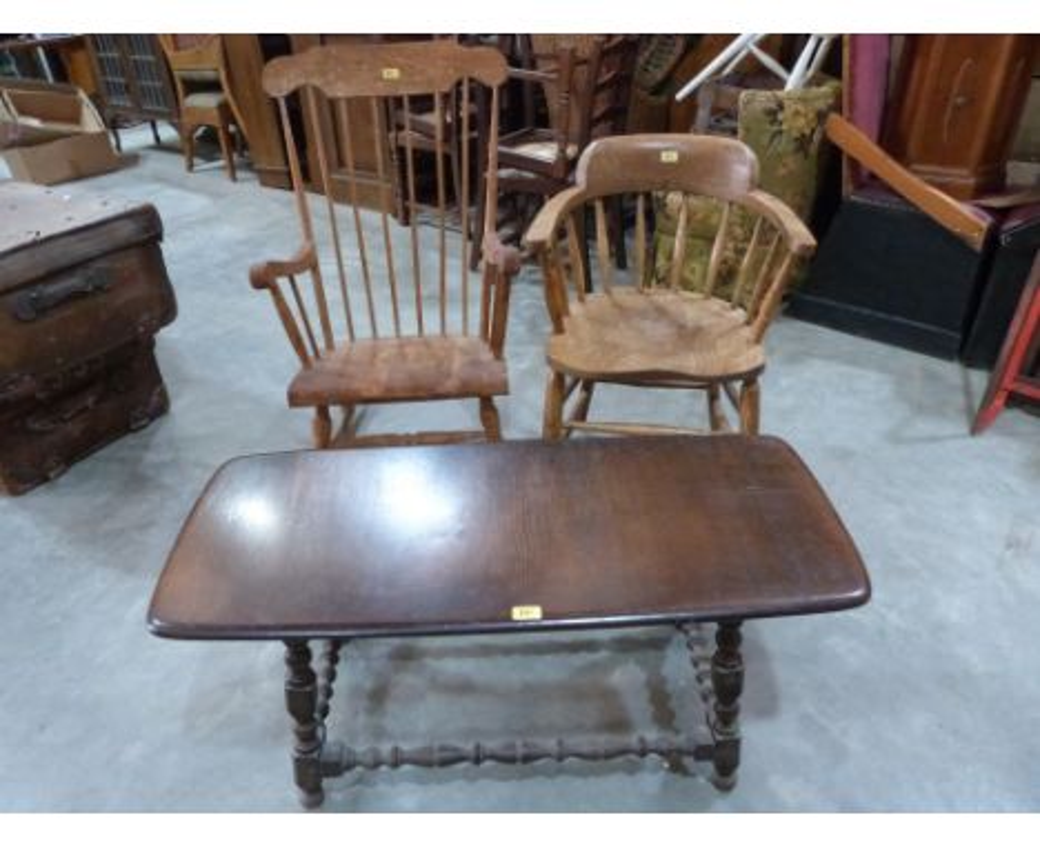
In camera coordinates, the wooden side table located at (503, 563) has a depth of 146.2 cm.
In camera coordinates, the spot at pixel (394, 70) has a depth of 201.9 cm.
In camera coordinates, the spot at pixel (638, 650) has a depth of 187.9 cm.
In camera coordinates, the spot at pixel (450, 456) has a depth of 163.8 cm.
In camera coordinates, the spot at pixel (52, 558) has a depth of 209.4 cm.
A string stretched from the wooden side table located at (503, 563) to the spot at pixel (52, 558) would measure 110.7 cm.
